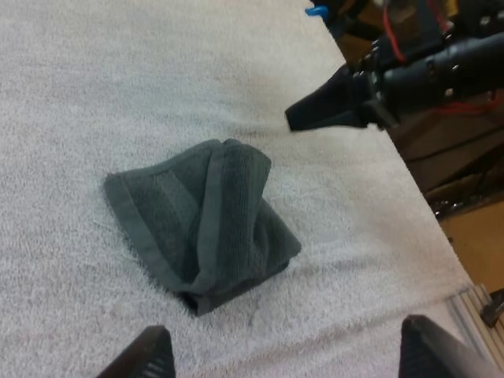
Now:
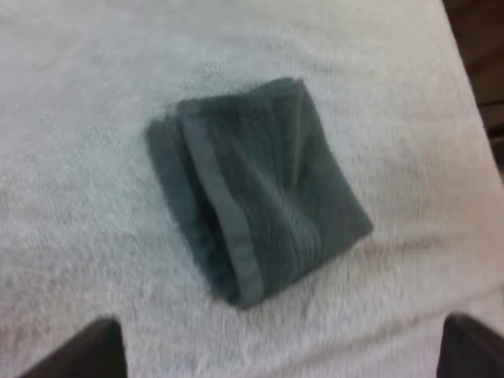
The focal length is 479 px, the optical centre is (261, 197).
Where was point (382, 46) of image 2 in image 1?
hidden
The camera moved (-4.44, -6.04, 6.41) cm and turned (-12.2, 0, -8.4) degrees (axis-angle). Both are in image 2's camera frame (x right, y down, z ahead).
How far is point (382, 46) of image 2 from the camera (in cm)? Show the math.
Match in image 1: hidden, so can't triangulate
Depth ≈ 44.5 cm
